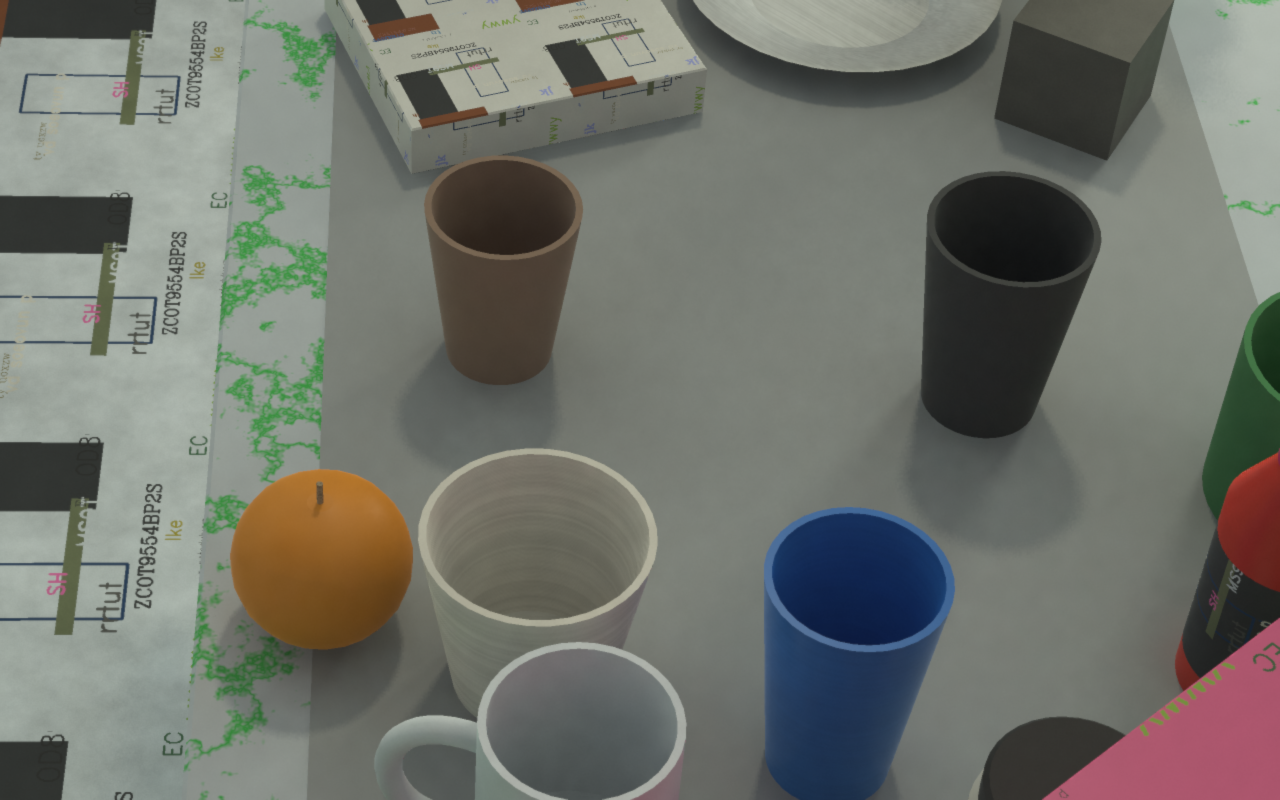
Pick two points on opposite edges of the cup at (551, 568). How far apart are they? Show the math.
Actual size ≈ 8.6 cm
Edge pixels: (432, 598), (657, 542)
Size in the image = √((657 − 432)² + (598 − 542)²) = 232 px
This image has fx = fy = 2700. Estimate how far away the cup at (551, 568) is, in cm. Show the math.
Depth = focal length × actual size / size in the image = 2700 × 8.6 / 232 = 100.1 cm
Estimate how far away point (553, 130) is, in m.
1.274
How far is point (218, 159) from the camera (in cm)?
225.9
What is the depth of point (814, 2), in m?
1.366
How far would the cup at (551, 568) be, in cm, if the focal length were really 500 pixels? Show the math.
Depth = focal length × actual size / size in the image = 500 × 8.6 / 232 = 18.5 cm
